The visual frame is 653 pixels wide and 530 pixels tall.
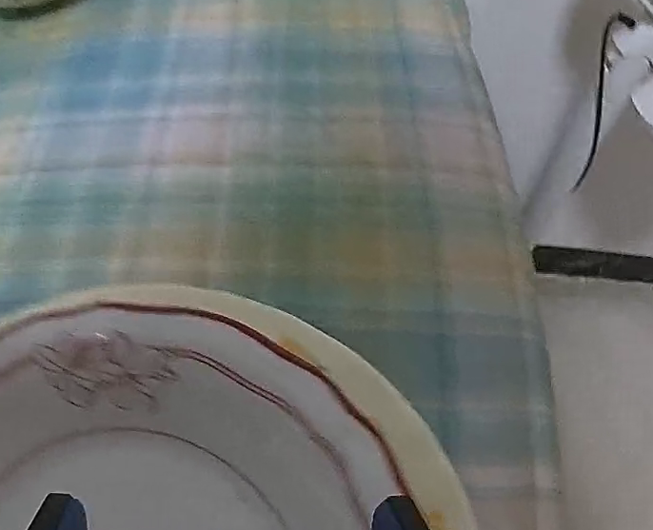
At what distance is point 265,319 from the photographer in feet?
0.555

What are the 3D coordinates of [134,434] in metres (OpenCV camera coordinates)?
(-0.058, 0.051, 0.165)

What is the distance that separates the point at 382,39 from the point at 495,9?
379mm

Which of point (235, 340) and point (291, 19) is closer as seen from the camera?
point (235, 340)

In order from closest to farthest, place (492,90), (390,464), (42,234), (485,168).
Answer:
(390,464), (42,234), (485,168), (492,90)

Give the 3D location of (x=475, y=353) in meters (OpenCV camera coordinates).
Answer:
(0.058, 0.032, 0.220)

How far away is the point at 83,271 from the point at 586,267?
3.466 ft

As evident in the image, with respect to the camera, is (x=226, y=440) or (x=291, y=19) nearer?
(x=226, y=440)

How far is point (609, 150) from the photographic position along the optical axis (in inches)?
32.19

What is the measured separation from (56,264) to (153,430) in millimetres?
105

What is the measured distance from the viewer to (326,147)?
27.3 centimetres

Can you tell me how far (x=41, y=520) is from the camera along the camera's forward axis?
0.291 ft

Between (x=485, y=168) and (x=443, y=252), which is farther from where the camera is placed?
(x=485, y=168)

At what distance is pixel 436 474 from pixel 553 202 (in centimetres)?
57.8

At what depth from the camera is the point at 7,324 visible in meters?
0.161

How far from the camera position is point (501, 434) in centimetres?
20.3

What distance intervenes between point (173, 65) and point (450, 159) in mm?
156

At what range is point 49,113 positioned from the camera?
0.929ft

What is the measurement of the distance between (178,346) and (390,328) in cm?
9.2

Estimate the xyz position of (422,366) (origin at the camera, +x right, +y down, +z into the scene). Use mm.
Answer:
(36, 37, 216)

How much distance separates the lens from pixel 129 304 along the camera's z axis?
0.164 metres

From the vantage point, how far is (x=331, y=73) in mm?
303

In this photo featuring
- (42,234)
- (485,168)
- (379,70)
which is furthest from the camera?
(379,70)
